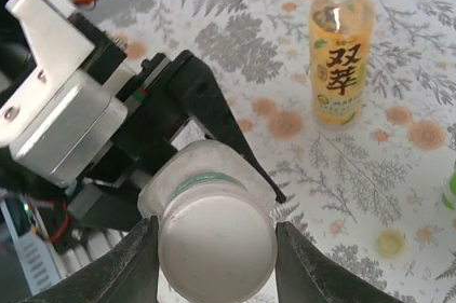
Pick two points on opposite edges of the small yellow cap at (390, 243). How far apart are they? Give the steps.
True span ≈ 3.0 cm
Opposite edges: (390, 230), (390, 257)
Span in the image = 257 − 230 = 27 px
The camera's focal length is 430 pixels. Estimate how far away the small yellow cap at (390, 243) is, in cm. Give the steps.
Distance from the camera = focal length × true span / span in the image = 430 × 3.0 / 27 = 47.8 cm
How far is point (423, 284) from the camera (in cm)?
44.6
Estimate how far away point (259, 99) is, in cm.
59.0
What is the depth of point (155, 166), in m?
0.252
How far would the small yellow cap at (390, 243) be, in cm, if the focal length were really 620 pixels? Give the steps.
Distance from the camera = focal length × true span / span in the image = 620 × 3.0 / 27 = 68.9 cm
